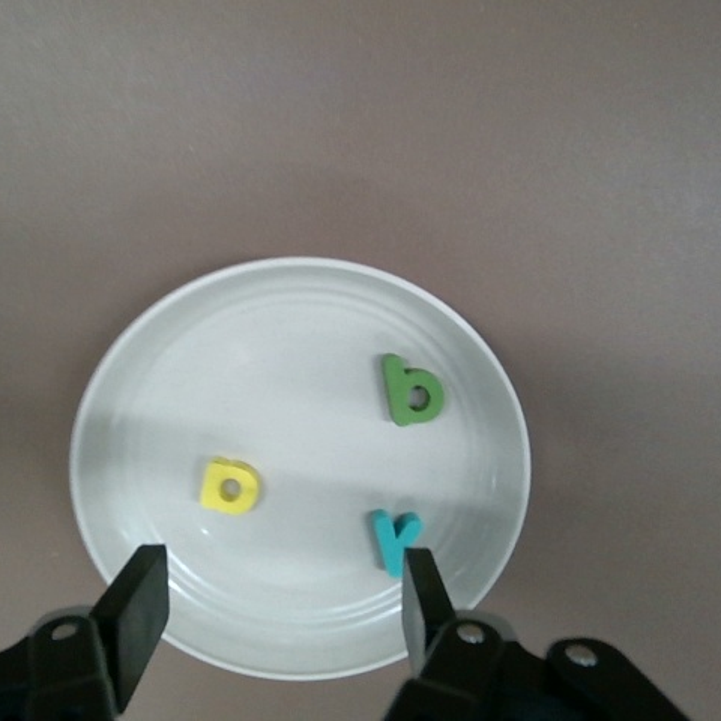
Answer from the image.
Question: How far vertically does the beige plate seen at (293, 332) sit from the gripper's forward line, in the gripper's own frame?
a. 6.2 cm down
b. 6.2 cm up
Answer: b. 6.2 cm up

Question: Is the beige plate seen at (293, 332) still farther away than 20 cm along the line the tool tip is pointing?
a. Yes
b. No
Answer: b. No

